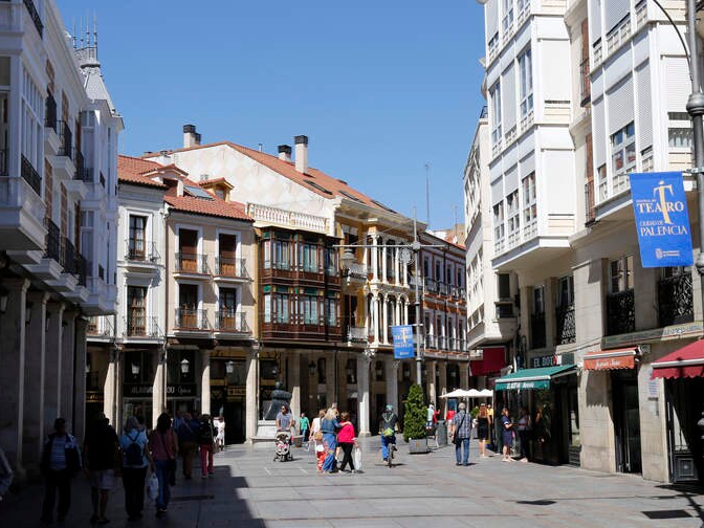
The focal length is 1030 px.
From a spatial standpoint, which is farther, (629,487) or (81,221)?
(81,221)

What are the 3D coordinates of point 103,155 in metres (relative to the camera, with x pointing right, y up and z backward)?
(-8.70, 3.79, -35.94)

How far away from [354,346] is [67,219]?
38453 millimetres

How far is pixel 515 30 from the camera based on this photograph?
31.3m

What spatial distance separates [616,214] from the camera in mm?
24056

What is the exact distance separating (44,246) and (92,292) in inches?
472

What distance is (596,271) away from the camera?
89.0 ft

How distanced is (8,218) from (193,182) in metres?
45.5

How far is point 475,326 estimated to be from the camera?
159ft

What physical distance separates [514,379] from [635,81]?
11621 millimetres

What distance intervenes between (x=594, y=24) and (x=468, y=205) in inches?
1183

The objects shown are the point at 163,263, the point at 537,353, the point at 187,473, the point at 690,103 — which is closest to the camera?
the point at 690,103

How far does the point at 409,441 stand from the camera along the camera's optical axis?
40.0 meters

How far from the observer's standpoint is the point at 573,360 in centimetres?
2930

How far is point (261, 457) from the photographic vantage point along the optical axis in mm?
38237

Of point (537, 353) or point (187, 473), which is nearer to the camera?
point (187, 473)

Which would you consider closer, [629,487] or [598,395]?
[629,487]

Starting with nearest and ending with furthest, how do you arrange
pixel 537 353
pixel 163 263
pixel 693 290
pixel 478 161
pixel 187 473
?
pixel 693 290
pixel 187 473
pixel 537 353
pixel 478 161
pixel 163 263

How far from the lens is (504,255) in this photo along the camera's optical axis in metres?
32.6

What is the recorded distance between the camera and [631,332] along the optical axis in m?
25.2

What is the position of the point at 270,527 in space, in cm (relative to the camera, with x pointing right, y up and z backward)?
(-123, -398, -1553)

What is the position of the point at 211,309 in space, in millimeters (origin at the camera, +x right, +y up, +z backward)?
(-8064, -2608, -58844)

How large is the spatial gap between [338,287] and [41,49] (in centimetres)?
4540
